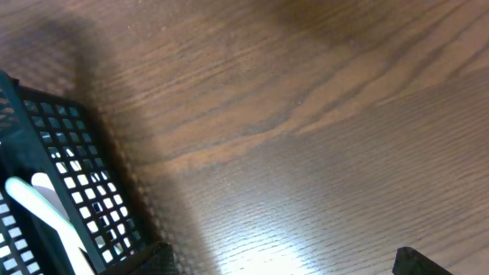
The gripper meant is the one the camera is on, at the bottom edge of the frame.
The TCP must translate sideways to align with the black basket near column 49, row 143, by 0.164 metres left.
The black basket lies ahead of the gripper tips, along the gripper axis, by 0.116 metres.
